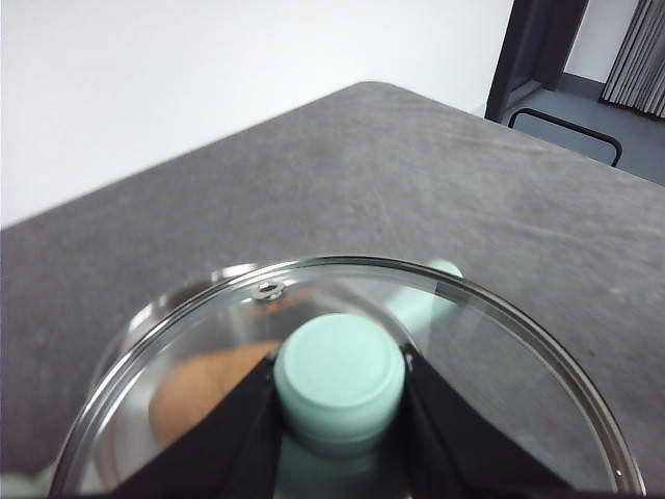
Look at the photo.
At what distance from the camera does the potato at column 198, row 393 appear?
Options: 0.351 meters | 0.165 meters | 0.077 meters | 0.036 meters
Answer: 0.165 meters
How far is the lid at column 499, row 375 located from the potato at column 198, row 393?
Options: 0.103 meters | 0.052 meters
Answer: 0.103 meters
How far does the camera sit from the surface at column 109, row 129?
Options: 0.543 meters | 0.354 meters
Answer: 0.543 meters
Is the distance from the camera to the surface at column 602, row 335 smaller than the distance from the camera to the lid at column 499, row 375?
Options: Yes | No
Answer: No
